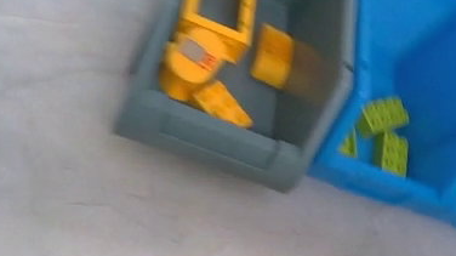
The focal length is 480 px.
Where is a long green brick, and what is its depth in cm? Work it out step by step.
Pixel: (385, 114)
Edge pixels: (376, 100), (385, 130)
Size in pixels = √((385 − 376)² + (130 − 100)²) = 31 px
Real size ≈ 3.4 cm
Distance from the camera = focal length × real size / size in pixels = 480 × 3.4 / 31 = 52.6 cm
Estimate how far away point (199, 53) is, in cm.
40.6
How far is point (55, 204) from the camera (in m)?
0.34
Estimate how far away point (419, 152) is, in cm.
50.4
